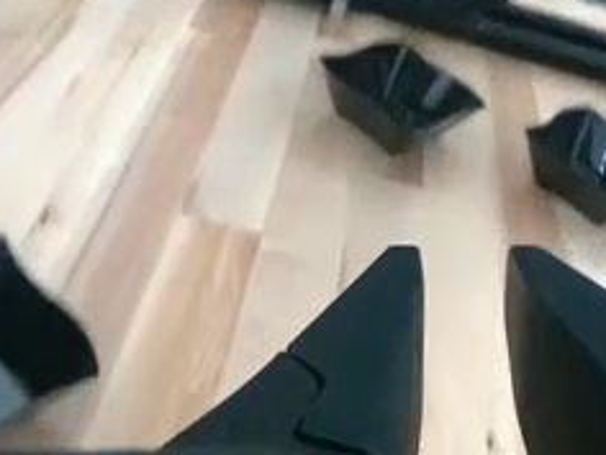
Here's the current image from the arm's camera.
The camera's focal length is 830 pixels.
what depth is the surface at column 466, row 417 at 0.380m
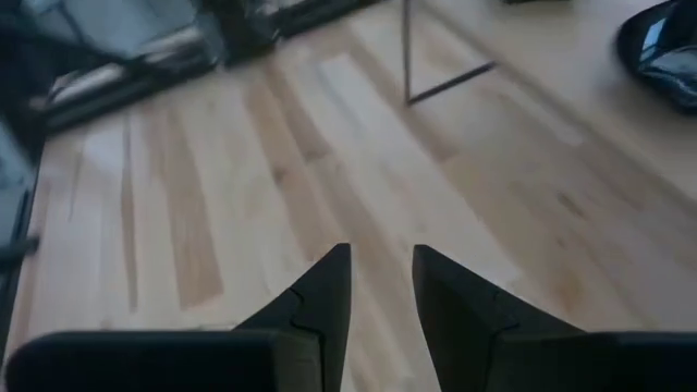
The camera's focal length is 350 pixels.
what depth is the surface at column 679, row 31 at 0.212m
